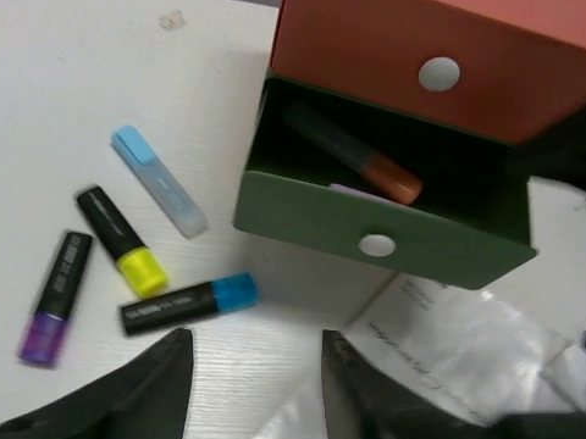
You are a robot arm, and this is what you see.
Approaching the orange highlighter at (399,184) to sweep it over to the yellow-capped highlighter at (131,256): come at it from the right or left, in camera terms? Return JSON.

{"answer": "right"}

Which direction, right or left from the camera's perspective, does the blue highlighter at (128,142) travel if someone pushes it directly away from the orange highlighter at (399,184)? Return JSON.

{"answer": "left"}

